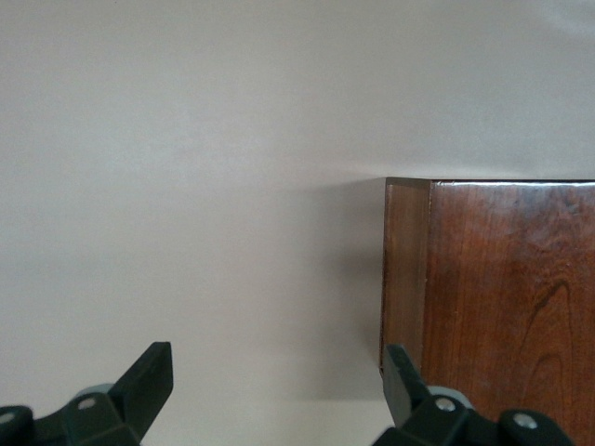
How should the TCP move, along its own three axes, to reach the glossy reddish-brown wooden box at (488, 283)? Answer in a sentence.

Move the gripper 22.5cm to the right, 2.4cm down and 24.4cm forward.

